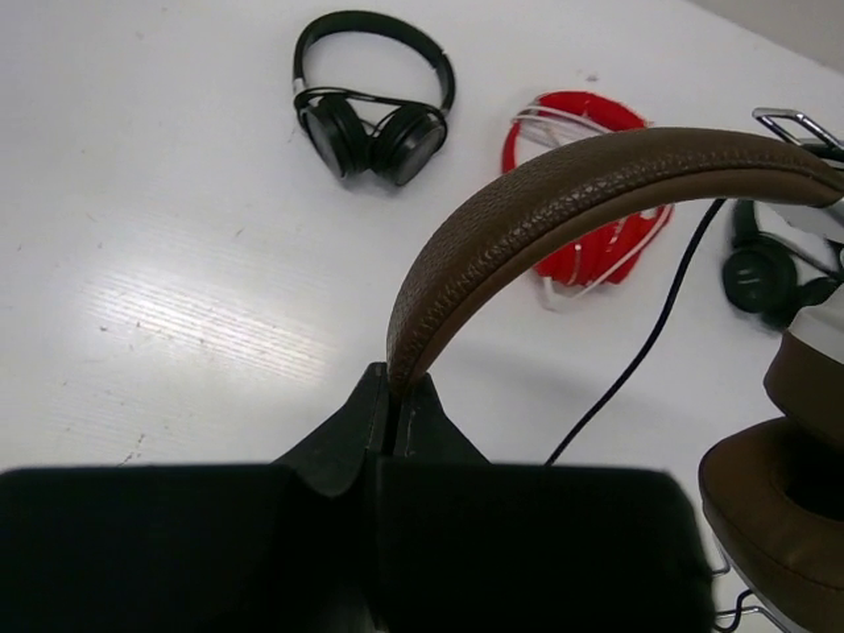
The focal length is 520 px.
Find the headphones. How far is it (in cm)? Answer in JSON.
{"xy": [397, 145], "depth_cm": 42.1}
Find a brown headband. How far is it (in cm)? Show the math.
Location: (596, 181)
Opposite edges: (394, 310), (774, 140)
Span in pixels = √((774 − 394)² + (310 − 140)²) = 416 px
True span ≈ 9.0 cm
Distance = focal length × true span / span in pixels = 520 × 9.0 / 416 = 11.2 cm
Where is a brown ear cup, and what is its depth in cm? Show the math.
Location: (772, 482)
Opposite edges: (771, 422), (771, 602)
Span in pixels = 602 − 422 = 180 px
True span ≈ 5.6 cm
Distance = focal length × true span / span in pixels = 520 × 5.6 / 180 = 16.2 cm
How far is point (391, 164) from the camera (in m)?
0.43
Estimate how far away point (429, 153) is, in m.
0.46
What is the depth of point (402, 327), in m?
0.12
